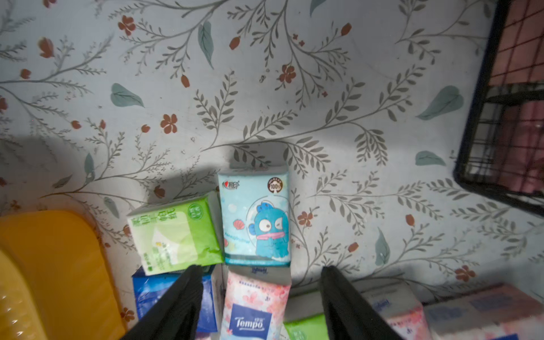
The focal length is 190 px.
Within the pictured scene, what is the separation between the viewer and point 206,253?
0.159 meters

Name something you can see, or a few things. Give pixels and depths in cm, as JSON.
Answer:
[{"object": "pink Tempo pack", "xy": [253, 309], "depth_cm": 16.2}]

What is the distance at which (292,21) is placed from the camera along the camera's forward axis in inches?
5.83

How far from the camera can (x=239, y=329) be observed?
0.549 ft

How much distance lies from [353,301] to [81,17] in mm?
269

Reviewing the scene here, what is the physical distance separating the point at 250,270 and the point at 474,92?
21.9 centimetres

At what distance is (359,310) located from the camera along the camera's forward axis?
70 mm

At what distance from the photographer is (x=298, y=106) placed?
15.8 cm

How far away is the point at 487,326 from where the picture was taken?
143 millimetres

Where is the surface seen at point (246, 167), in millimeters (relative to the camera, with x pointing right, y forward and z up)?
(-16, 170, 0)

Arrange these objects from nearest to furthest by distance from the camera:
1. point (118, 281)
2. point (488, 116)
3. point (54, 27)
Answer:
point (488, 116) → point (54, 27) → point (118, 281)

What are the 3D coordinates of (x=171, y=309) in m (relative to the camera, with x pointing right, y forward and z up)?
(-0.034, 0.071, -0.049)

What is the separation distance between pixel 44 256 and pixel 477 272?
0.350m

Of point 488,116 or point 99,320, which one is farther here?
point 99,320

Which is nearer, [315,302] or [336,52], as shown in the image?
[336,52]

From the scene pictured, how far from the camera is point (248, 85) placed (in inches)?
6.24

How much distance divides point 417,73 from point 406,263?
0.488ft

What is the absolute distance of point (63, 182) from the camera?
0.190 m
